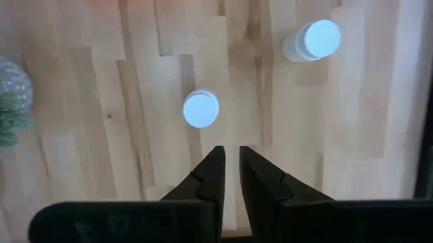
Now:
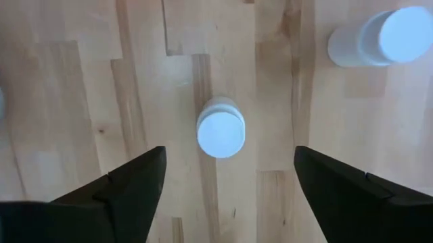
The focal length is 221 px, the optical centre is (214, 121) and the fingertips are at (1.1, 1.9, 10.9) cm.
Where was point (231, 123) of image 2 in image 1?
[207, 102]
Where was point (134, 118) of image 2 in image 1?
[135, 106]
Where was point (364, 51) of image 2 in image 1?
[300, 51]
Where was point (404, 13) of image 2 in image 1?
[318, 25]
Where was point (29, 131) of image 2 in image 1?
[52, 119]
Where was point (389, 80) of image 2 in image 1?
[331, 71]
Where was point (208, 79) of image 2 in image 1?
[192, 74]
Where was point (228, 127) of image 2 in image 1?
[205, 105]
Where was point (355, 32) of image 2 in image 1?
[295, 37]
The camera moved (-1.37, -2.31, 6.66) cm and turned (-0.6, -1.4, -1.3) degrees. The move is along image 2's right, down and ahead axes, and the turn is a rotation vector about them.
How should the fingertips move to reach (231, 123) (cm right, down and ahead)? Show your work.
Match in image 1: (207, 102)
Lens distortion: small
Corrected for the turn = (207, 102) rotated by (0.6, 1.4, 1.3) degrees = (213, 100)
Shift in y = 100 - 123 = -23 px
Pixels from centre = 100 - 121 = -21 px
Depth = (focal length * move down - pixels from centre * move ahead) / shift = (221 * (-2.31) - (-21) * 6.66) / (-23) = (-510.51 - (-139.86)) / (-23) = -370.65 / (-23) = 16.1 cm
Right of the camera = (x - centre x) * depth / focal length = (231 - 214) * 16.1 / 221 = 1.2 cm
Down from the camera = (y - centre y) * depth / focal length = (123 - 121) * 16.1 / 221 = 0.1 cm
From the fingertips = (right, down, depth) - fingertips = (1.2, 0.1, 16.1) - (1.1, 1.9, 10.9) = (0.1, -1.8, 5.2) cm
If I closed now, would that point be between the fingertips? no
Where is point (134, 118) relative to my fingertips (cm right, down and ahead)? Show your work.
Match in image 1: (135, 106)
Lens distortion: small
Corrected for the turn = (135, 106) rotated by (0.6, 1.4, 1.3) degrees = (141, 102)
Shift in y = 102 - 118 = -16 px
Pixels from centre = 102 - 121 = -19 px
Depth = (focal length * move down - pixels from centre * move ahead) / shift = (221 * (-2.31) - (-19) * 6.66) / (-16) = (-510.51 - (-126.54)) / (-16) = -383.97 / (-16) = 24.0 cm
Right of the camera = (x - centre x) * depth / focal length = (134 - 214) * 24.0 / 221 = -8.7 cm
Down from the camera = (y - centre y) * depth / focal length = (118 - 121) * 24.0 / 221 = -0.3 cm
From the fingertips = (right, down, depth) - fingertips = (-8.7, -0.3, 24.0) - (1.1, 1.9, 10.9) = (-9.8, -2.2, 13.1) cm
If I closed now, would that point be between the fingertips? no
